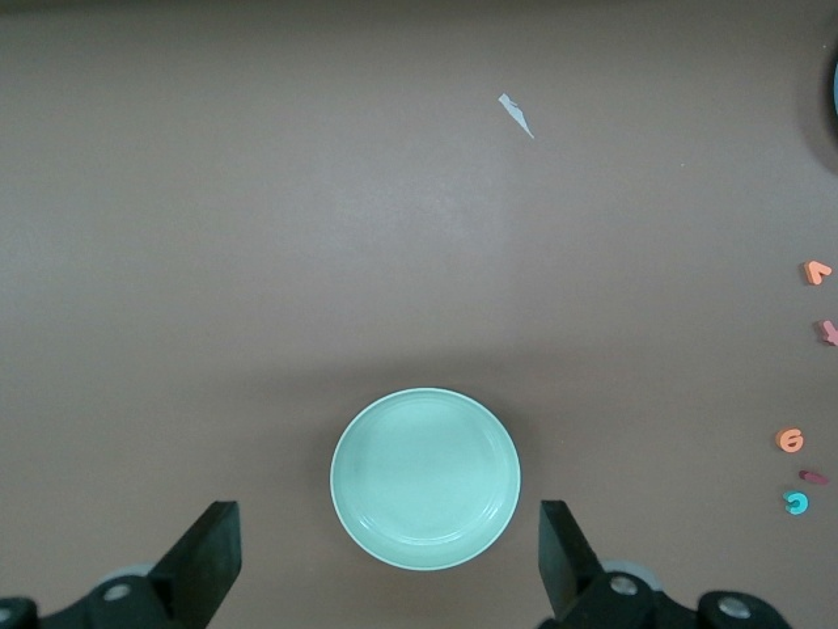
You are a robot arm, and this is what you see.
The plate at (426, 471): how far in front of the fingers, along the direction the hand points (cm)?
36.9 cm or so.

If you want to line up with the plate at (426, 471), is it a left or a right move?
Right, that's it.

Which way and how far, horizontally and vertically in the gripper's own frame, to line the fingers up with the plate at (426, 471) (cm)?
Shift 1.3 cm right and 13.2 cm down.

